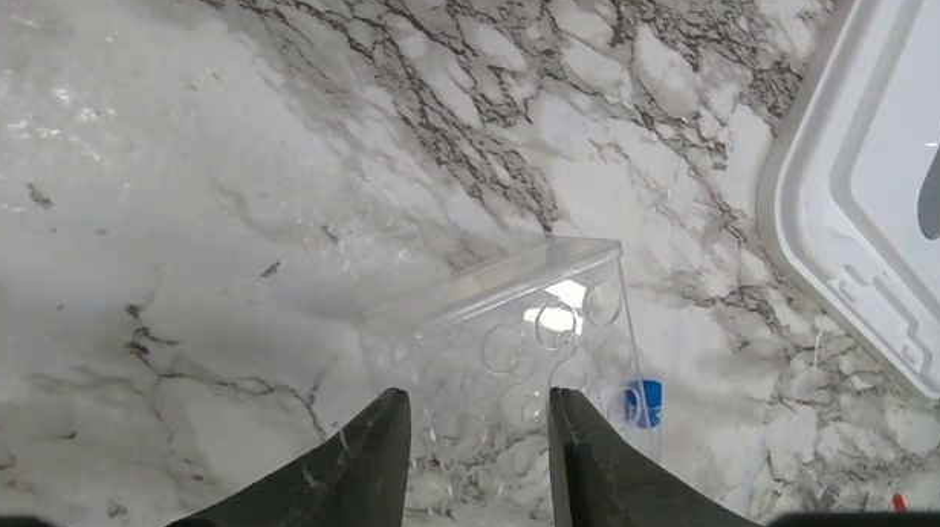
Q1. The arm sets a ruler down so it separates the white lid from the blue cap at pixel (x=645, y=388). Which side of the ruler is the blue cap at pixel (x=645, y=388) on in the image, left or right?
A1. left

Q2. If a wipe transition reveals the image starting from the right edge, is the gripper revealed after or before the blue cap at pixel (x=645, y=388)?
A2. after

Q3. If the items were listed from top to bottom as they appear in the image, would the blue cap at pixel (x=645, y=388) come before the white lid?
A3. no

Q4. When listing objects in order starting from the image's right edge, does the white lid come after or before the gripper?
A4. before

